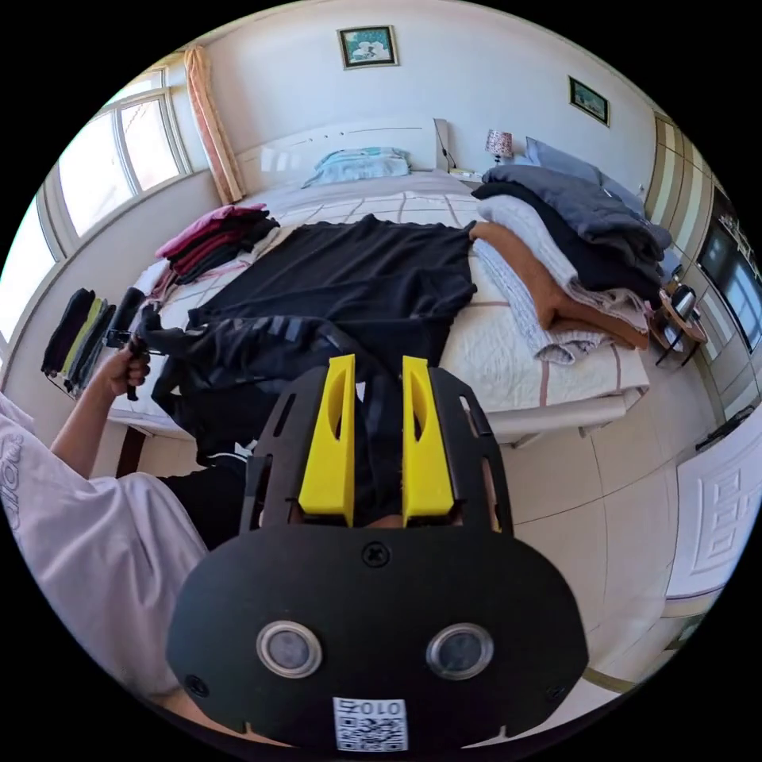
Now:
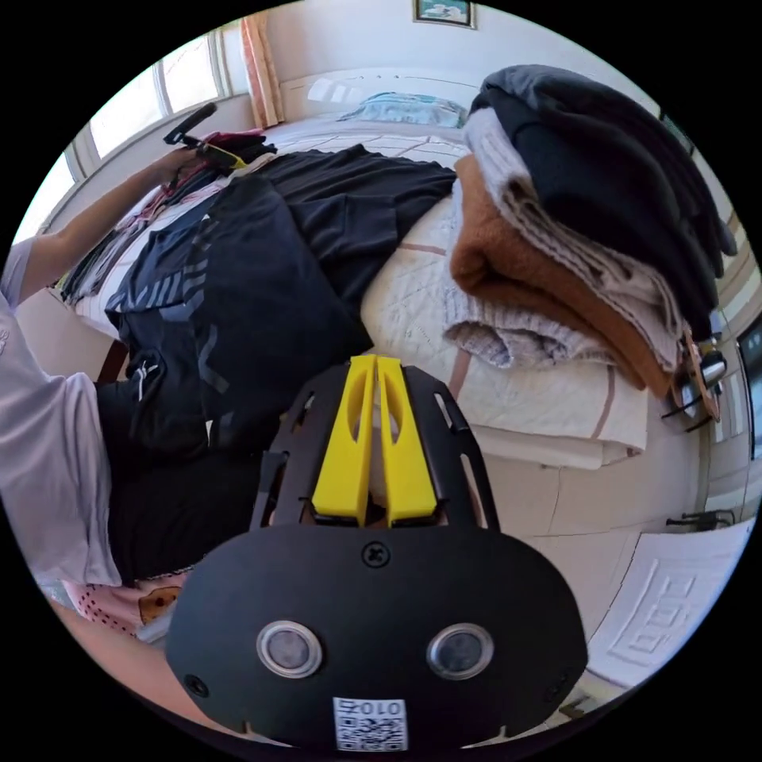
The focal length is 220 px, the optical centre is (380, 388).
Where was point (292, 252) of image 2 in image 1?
[415, 319]
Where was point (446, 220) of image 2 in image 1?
[486, 275]
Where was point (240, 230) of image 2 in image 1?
[335, 303]
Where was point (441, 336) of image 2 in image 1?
[533, 356]
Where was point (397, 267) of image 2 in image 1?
[482, 320]
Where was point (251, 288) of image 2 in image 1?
[391, 351]
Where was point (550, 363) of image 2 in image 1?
[585, 353]
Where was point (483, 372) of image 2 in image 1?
[556, 371]
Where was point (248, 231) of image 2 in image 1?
[347, 303]
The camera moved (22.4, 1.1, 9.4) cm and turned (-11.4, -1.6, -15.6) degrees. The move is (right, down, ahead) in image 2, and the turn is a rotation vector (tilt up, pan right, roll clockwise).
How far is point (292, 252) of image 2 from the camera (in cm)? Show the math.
In image 1: (415, 319)
Lens distortion: too large to triangulate
Depth ≈ 24.3 cm
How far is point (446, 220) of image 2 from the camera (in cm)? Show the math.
In image 1: (486, 275)
Lens distortion: too large to triangulate
Depth ≈ 29.3 cm
